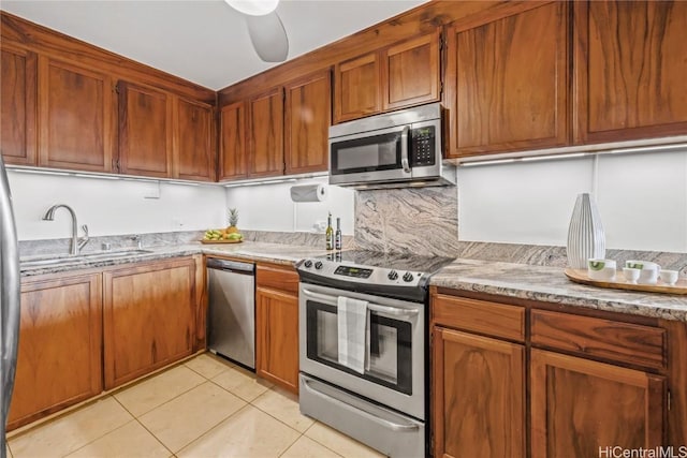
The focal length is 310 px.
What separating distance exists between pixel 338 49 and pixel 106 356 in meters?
2.63

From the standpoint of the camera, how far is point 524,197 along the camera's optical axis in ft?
6.15

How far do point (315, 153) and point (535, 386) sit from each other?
192 centimetres

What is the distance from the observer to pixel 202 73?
8.90ft

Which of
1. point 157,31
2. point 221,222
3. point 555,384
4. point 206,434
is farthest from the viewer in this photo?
point 221,222

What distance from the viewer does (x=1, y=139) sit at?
193 centimetres

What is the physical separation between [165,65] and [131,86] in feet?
1.04

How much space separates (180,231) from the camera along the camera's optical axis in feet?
10.3

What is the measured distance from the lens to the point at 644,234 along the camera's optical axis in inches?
61.7

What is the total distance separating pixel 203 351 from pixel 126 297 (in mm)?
831

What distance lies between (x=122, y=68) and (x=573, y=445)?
11.6ft

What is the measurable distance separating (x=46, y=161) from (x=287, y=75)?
1.78m

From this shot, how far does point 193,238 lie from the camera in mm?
3242

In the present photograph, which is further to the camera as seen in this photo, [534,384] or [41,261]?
[41,261]

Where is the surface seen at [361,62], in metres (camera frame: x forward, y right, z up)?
(2.13, 0.12, 1.13)

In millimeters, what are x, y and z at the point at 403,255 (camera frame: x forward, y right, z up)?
(2186, 414, -186)

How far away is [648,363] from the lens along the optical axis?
107 centimetres

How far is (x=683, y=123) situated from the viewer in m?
1.28

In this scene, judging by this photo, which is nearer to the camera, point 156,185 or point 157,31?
point 157,31

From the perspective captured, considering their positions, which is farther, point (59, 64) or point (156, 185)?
point (156, 185)

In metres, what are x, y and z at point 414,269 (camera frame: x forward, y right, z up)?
(1.62, 0.37, -0.21)

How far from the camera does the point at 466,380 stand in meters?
1.42

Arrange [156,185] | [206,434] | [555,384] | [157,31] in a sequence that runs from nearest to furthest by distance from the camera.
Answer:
[555,384], [206,434], [157,31], [156,185]
